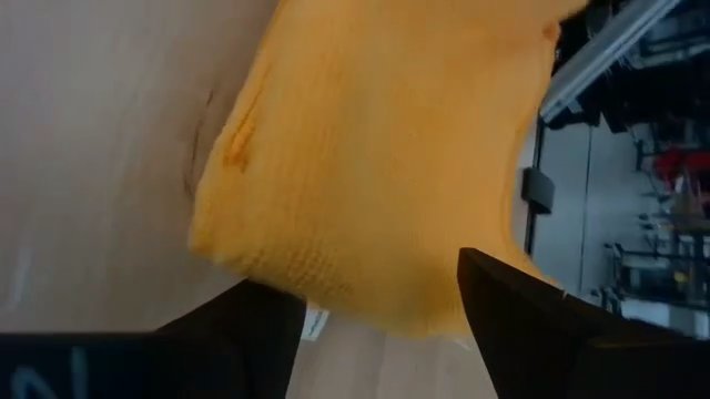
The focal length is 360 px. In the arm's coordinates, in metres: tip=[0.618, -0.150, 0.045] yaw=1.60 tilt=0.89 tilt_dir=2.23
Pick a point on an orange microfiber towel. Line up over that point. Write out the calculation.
Orange microfiber towel: at (358, 177)
Spot straight below the gripper: (383, 264)
Error right in the image ≈ -0.013 m
Error up in the image ≈ 0.025 m
Image right, in the arm's axes = (cos(yaw), sin(yaw)) = (cos(1.60), sin(1.60)) = (-0.029, 1.000)
Image up, in the arm's axes = (-sin(yaw), cos(yaw)) = (-1.000, -0.029)
Move = error right · image right + error up · image up = -0.013 · (-0.029, 1.000) + 0.025 · (-1.000, -0.029) = (-0.025, -0.014) m
Target = tip + move = (0.618, -0.150) + (-0.025, -0.014) = (0.593, -0.164) m
Distance to move = √((-0.025)² + (-0.014)²) = 0.029 m
Lined up before moving (within 0.02 m)? 0.029 ≥ 0.02, so no
